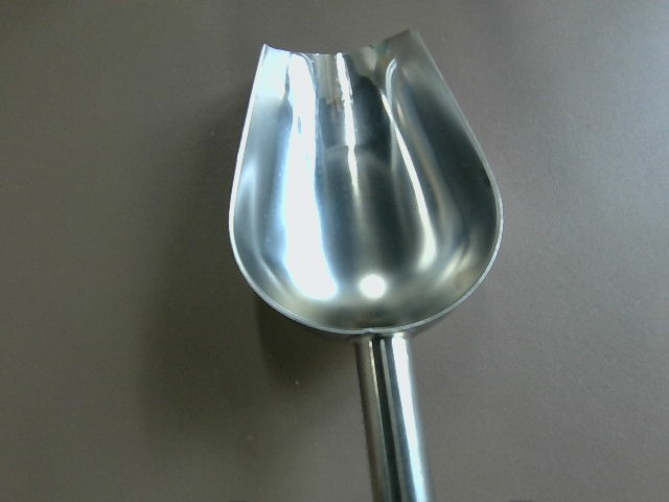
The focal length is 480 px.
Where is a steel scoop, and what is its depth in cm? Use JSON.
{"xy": [366, 203], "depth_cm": 18.0}
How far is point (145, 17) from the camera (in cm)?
24.5
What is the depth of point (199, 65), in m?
0.237
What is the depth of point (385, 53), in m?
0.221
